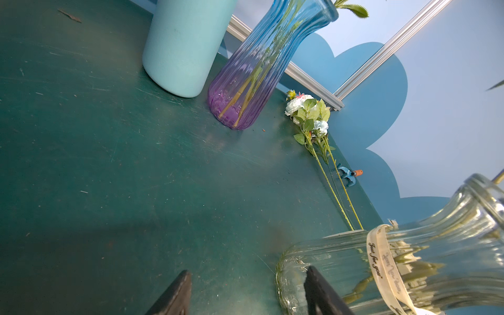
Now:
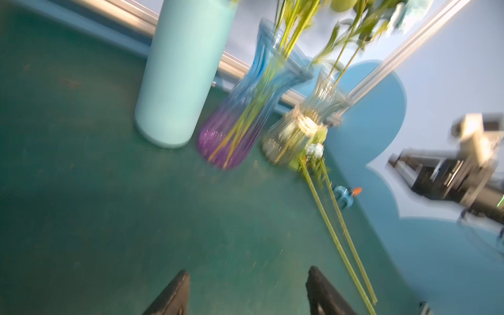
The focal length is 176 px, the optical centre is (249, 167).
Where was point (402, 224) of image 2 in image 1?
[403, 201]
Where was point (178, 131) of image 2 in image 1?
[190, 78]
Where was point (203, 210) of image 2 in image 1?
[215, 164]
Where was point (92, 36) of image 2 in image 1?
out of view
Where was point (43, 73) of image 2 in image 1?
[40, 2]
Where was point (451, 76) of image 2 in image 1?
[450, 57]
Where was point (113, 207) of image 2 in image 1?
[122, 143]
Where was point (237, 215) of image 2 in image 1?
[249, 174]
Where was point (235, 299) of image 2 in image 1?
[252, 252]
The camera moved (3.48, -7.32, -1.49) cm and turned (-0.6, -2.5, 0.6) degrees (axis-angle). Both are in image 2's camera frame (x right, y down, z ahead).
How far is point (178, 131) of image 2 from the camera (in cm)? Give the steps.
Match in image 1: (190, 78)
Lens distortion: small, but non-square pixels can throw off triangulation
Depth by eye: about 28.0 cm
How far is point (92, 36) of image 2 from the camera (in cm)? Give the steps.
Match in image 1: out of view, so can't triangulate
Depth by eye: about 33.5 cm
